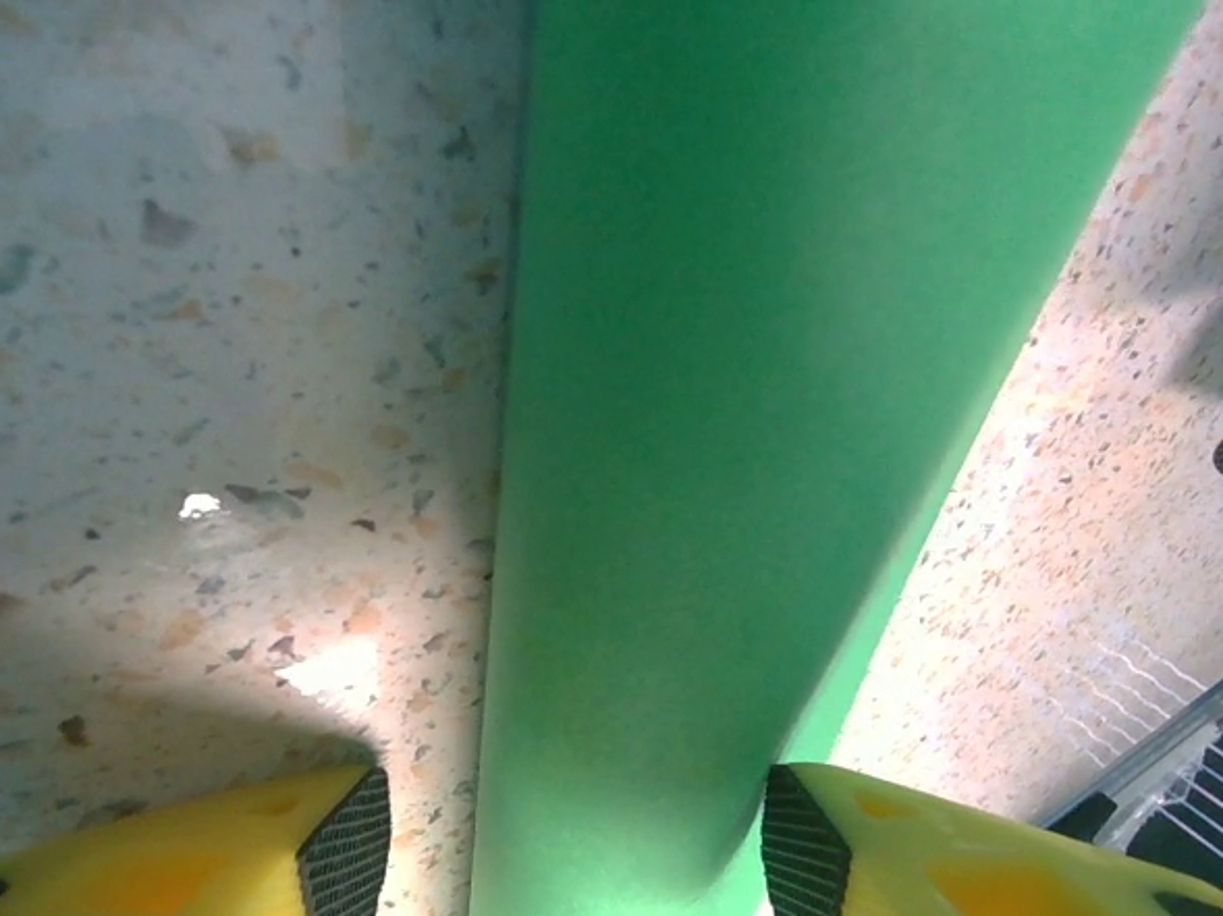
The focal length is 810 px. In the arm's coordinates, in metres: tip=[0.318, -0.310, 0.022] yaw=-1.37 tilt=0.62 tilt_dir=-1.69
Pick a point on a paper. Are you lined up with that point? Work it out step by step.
Paper: pixel (765, 418)
Going straight down, the gripper lands at: (569, 794)
Offset right in the picture ~ 0.016 m
Offset up in the picture ~ 0.048 m
Picture right, in the arm's axes = (cos(yaw), sin(yaw)) = (cos(-1.37), sin(-1.37)) = (0.199, -0.980)
Picture up, in the arm's axes = (-sin(yaw), cos(yaw)) = (0.980, 0.199)
Move = offset right * picture right + offset up * picture up = 0.016 * (0.199, -0.980) + 0.048 * (0.980, 0.199) = (0.050, -0.006) m
New position = tip + move = (0.318, -0.310) + (0.050, -0.006) = (0.368, -0.316) m
Distance to move = sqrt(0.050**2 + (-0.006)**2) = 0.050 m
Lined up (within 0.02 m)? 0.050 >= 0.02, so no
